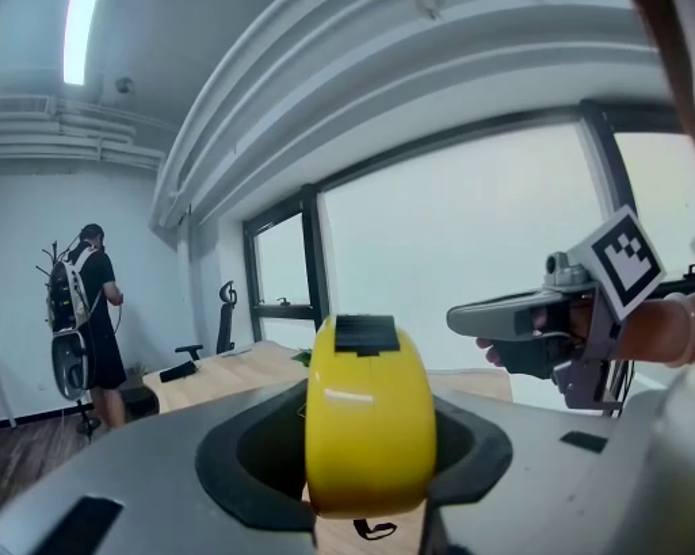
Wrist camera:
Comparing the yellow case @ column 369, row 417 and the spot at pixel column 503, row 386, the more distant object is the spot at pixel column 503, row 386.
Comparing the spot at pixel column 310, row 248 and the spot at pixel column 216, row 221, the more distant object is the spot at pixel column 216, row 221.
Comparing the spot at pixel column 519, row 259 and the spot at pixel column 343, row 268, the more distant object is the spot at pixel column 343, row 268.
